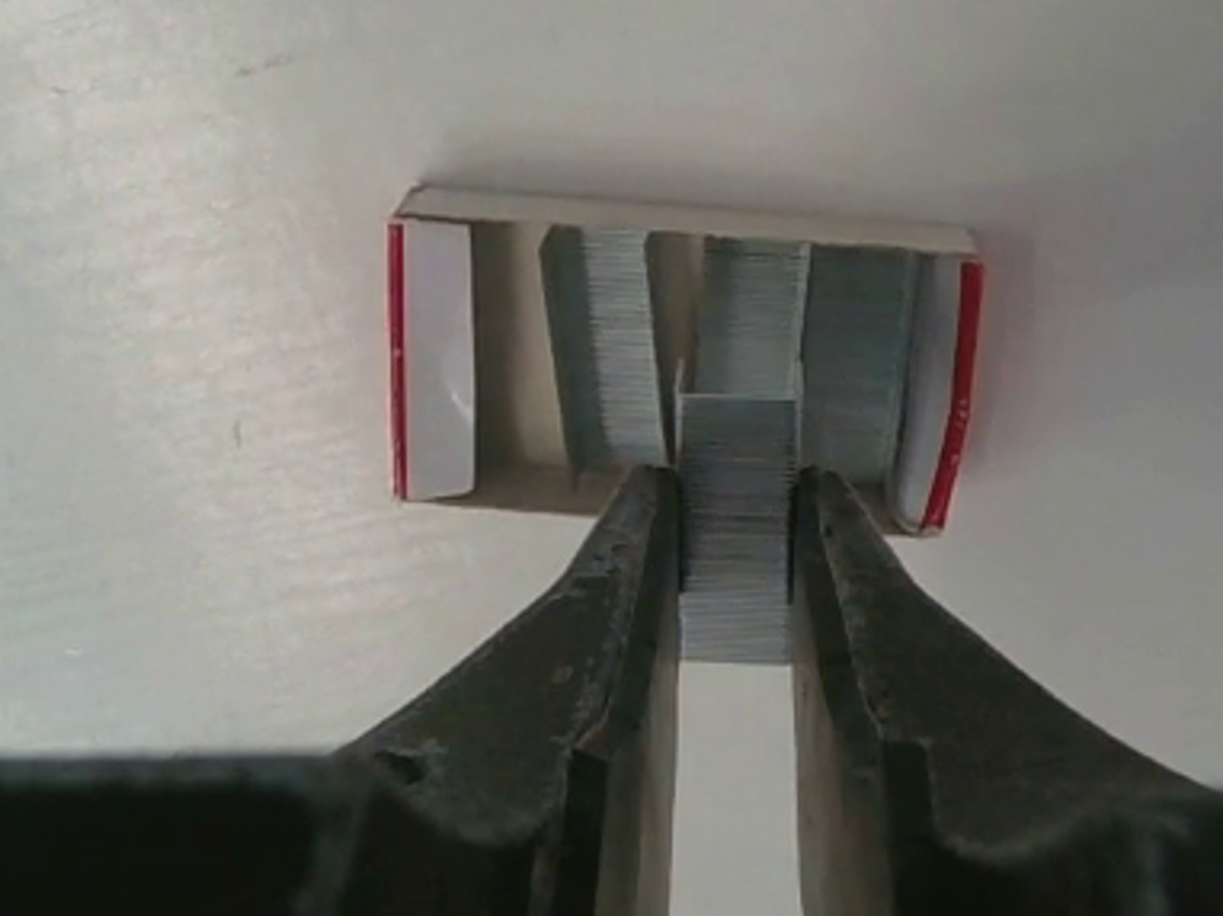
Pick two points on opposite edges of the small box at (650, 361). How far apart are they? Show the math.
Physical size: about 6.9 cm
Edge pixels: (393, 343), (974, 384)
Size in pixels = sqrt((974 - 393)^2 + (384 - 343)^2) = 582 px
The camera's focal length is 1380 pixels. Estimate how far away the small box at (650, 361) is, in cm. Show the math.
Distance from the camera = focal length * physical size / size in pixels = 1380 * 6.9 / 582 = 16.4 cm
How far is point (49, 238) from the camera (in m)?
0.17
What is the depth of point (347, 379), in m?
0.17
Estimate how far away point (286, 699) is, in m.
0.20
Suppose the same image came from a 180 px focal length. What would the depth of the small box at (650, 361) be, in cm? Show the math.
Distance from the camera = focal length * physical size / size in pixels = 180 * 6.9 / 582 = 2.1 cm
